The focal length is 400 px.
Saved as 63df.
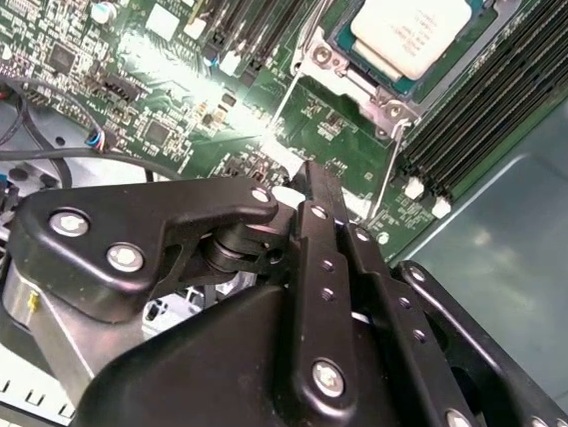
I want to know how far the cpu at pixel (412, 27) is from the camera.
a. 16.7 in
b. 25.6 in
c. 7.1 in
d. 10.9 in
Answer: c.
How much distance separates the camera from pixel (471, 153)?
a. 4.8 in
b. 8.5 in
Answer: b.
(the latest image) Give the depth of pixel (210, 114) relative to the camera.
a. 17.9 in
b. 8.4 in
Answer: b.
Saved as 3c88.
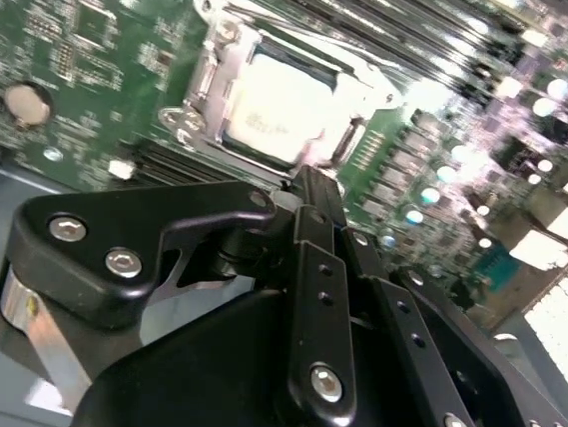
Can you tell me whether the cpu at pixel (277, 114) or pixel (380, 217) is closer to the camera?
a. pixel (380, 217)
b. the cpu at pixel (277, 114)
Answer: b.
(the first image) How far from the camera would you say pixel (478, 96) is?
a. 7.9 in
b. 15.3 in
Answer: a.
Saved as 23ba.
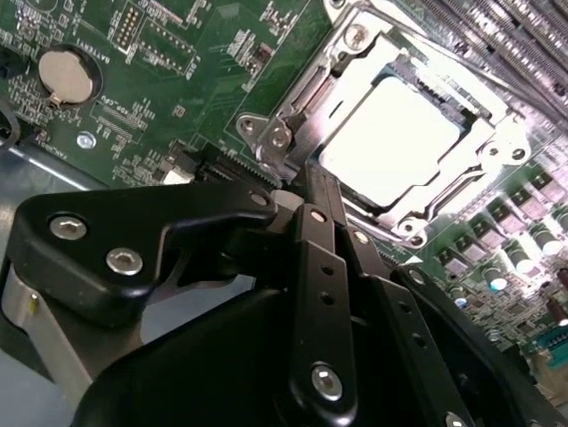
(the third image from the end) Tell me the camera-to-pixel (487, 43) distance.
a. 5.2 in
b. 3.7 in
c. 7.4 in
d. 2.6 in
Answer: c.
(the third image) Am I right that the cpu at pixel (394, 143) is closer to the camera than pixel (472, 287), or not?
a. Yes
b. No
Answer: a.
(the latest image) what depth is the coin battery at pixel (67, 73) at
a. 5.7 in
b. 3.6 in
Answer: a.
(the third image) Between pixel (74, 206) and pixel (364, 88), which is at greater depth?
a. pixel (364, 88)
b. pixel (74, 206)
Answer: a.
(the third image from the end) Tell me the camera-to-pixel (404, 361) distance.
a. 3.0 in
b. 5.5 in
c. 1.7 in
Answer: a.
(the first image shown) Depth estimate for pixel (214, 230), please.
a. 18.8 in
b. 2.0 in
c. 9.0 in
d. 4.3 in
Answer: d.
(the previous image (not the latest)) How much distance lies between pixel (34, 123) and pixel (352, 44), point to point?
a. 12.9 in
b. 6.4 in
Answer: b.
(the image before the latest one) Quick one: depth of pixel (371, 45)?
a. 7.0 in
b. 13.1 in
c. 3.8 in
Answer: a.
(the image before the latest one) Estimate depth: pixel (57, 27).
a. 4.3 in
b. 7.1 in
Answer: b.
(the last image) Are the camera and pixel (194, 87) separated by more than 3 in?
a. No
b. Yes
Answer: b.
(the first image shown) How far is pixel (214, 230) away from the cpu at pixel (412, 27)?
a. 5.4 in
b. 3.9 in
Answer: a.
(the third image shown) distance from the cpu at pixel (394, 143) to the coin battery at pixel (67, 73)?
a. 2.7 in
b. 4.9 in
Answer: b.
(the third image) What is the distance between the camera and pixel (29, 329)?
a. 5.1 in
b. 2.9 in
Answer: b.
